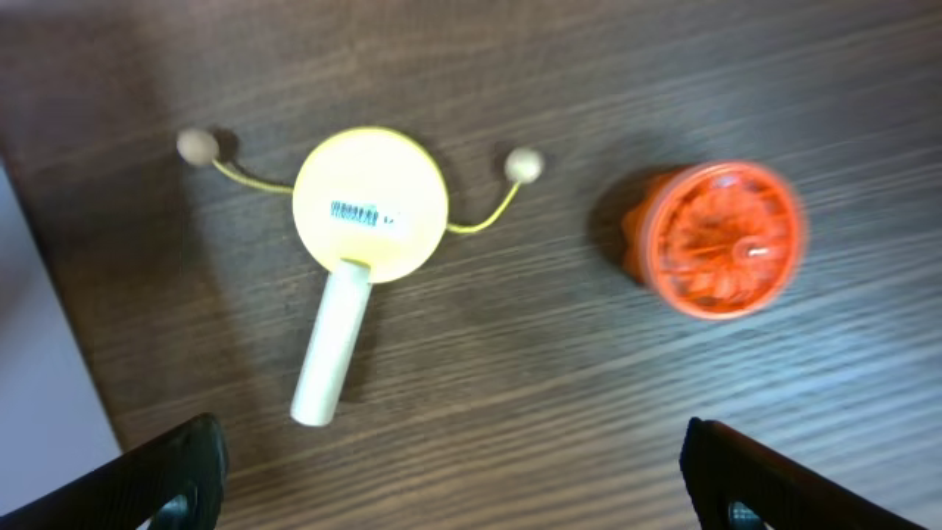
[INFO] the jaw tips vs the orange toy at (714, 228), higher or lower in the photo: lower
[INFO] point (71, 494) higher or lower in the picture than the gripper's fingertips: lower
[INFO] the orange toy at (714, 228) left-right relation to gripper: right
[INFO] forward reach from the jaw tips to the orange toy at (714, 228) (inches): 2.7
